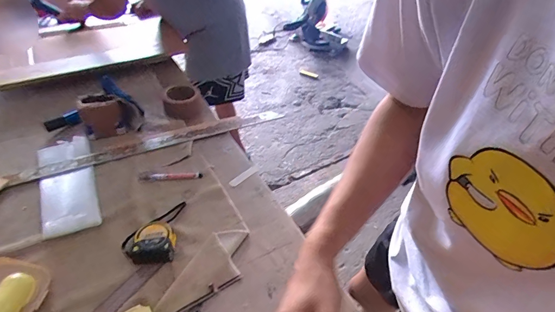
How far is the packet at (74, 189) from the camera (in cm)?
69.0
